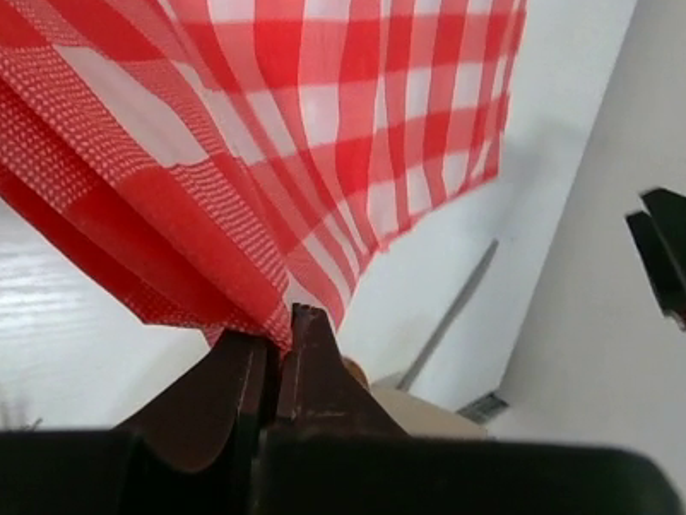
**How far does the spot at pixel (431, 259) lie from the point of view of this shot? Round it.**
about 57 centimeters

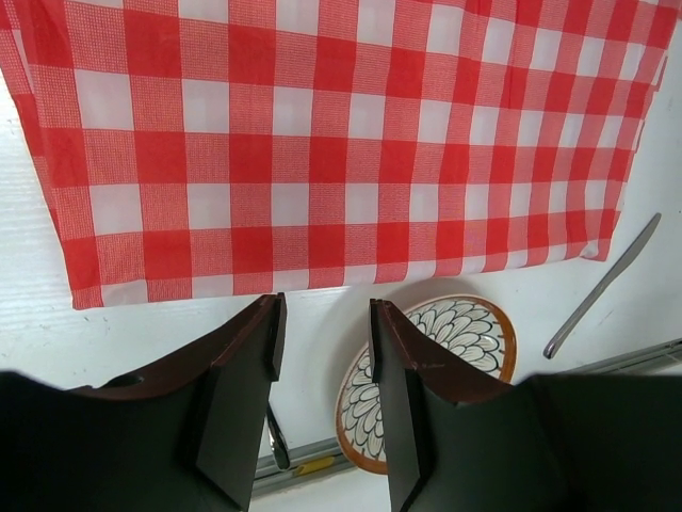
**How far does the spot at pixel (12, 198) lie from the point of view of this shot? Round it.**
about 25 centimeters

